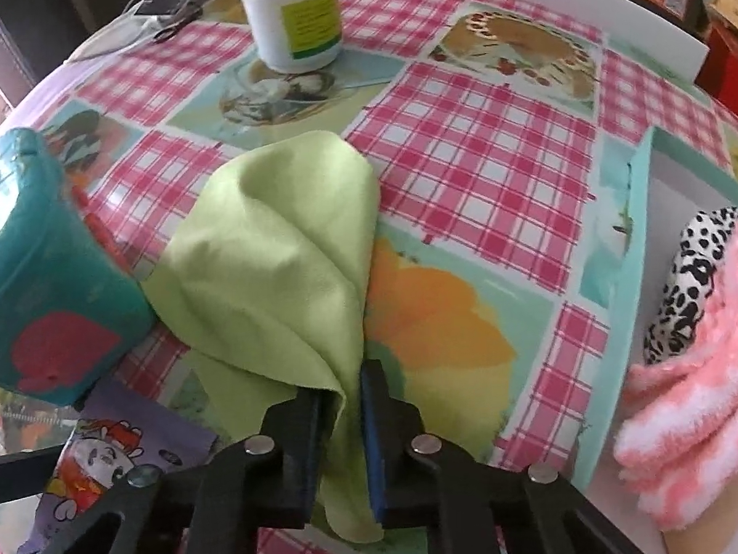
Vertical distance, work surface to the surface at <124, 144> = 0 mm
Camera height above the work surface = 132 mm
